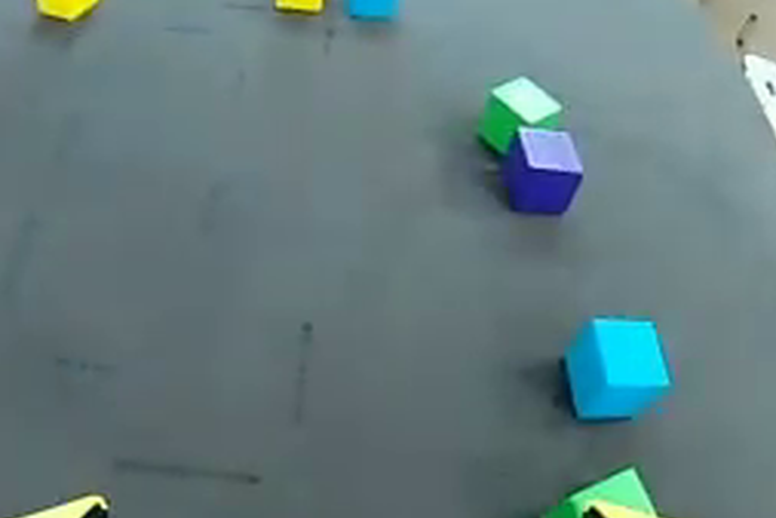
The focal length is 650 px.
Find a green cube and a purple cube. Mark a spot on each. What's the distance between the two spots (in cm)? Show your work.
Green cube: pixel (519, 105), depth ≈ 31.9 cm
Purple cube: pixel (541, 160), depth ≈ 29.5 cm
Offset across the image ≈ 3.4 cm
Depth offset = 31.9 − 29.5 = 2.4 cm
Distance = √(offset across the image² + depth offset²) = √(3.4² + 2.4²) = 4.2 cm
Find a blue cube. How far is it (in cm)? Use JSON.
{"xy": [614, 366], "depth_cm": 23.3}
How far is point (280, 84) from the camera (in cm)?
35.3
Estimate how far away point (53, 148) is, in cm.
30.6
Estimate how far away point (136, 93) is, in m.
0.336
